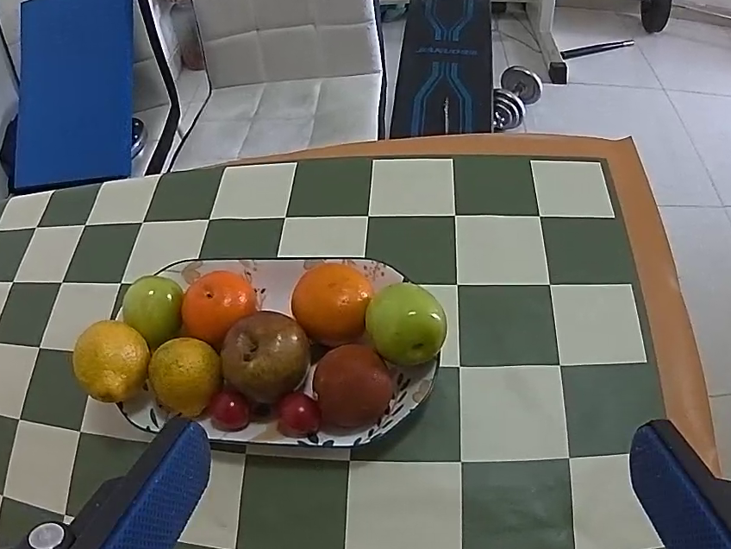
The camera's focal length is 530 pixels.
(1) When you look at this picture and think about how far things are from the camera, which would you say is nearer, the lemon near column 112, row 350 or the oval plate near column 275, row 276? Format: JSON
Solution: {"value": "lemon"}
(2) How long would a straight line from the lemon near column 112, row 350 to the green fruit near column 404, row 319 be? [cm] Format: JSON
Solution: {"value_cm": 21.2}
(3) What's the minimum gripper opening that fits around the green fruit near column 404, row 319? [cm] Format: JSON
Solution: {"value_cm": 5.5}
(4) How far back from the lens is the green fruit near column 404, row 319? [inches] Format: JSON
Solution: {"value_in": 14.0}
